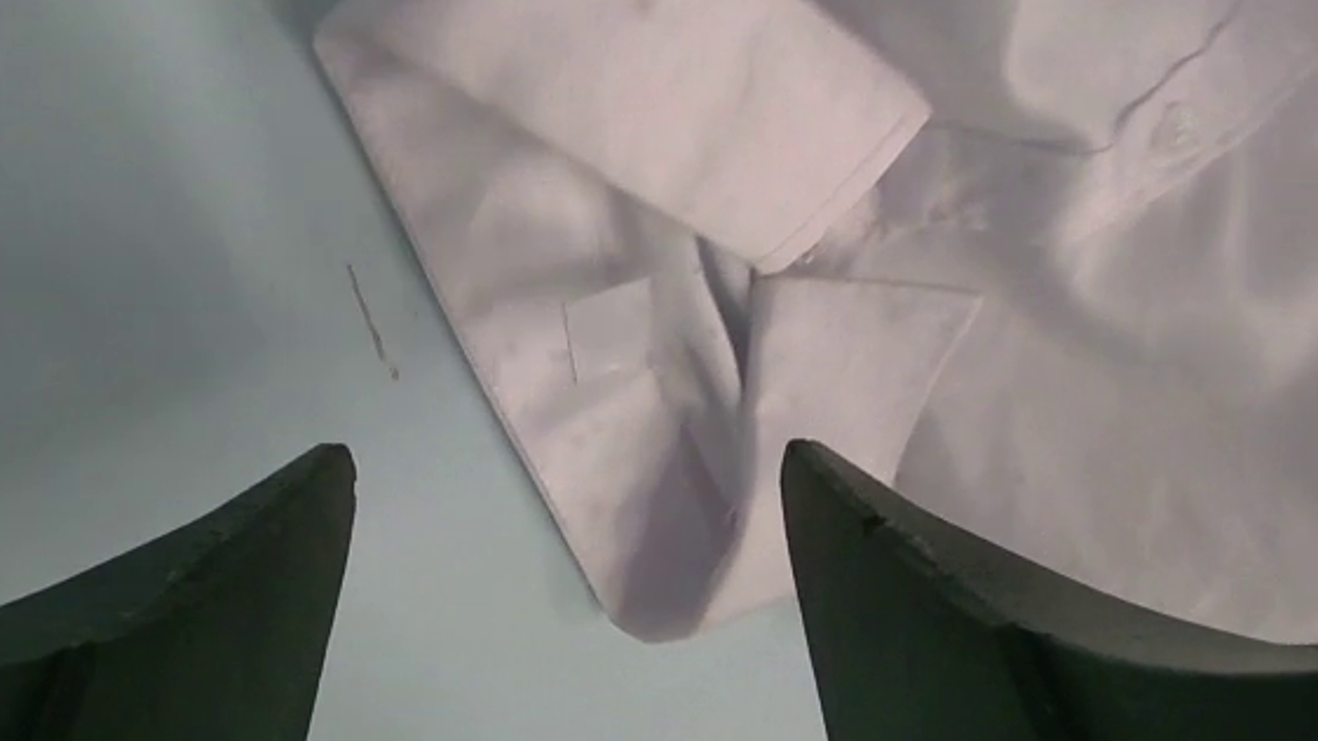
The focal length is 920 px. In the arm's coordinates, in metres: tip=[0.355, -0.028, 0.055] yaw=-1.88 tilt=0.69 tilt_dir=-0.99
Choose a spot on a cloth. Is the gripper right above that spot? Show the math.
Cloth: at (836, 209)
Where the gripper would land: (467, 379)
Error right in the picture ≈ 0.089 m
Error up in the picture ≈ 0.026 m
Picture right, in the arm's axes = (cos(yaw), sin(yaw)) = (cos(-1.88), sin(-1.88)) = (-0.304, -0.953)
Picture up, in the arm's axes = (-sin(yaw), cos(yaw)) = (0.953, -0.304)
Move = error right × picture right + error up × picture up = 0.089 × (-0.304, -0.953) + 0.026 × (0.953, -0.304) = (-0.002, -0.093) m
Target = tip + move = (0.355, -0.028) + (-0.002, -0.093) = (0.353, -0.121) m
Distance to move = √((-0.002)² + (-0.093)²) = 0.093 m
Lined up (within 0.02 m)? 0.093 ≥ 0.02, so no
